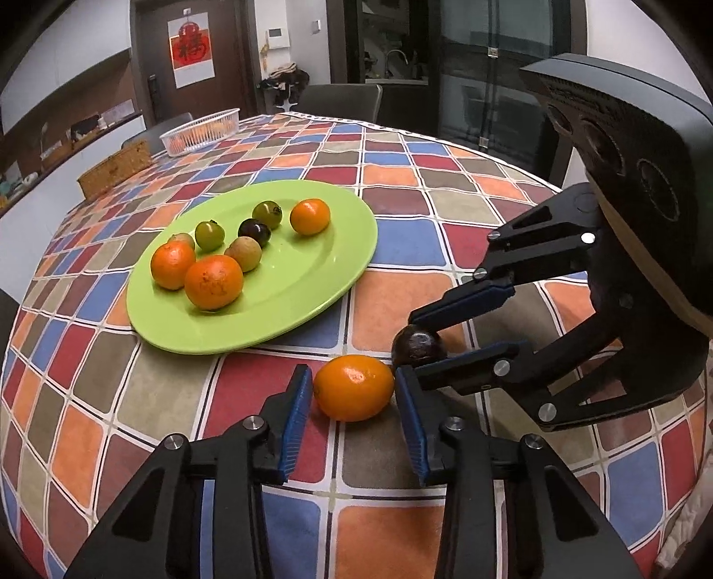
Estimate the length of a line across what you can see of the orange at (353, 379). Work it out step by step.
Actual size ≈ 3.1 cm
Opposite edges: (353, 354), (353, 422)
Apparent size = 422 - 354 = 68 px
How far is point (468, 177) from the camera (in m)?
0.329
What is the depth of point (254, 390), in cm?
13.8
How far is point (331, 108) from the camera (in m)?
0.644
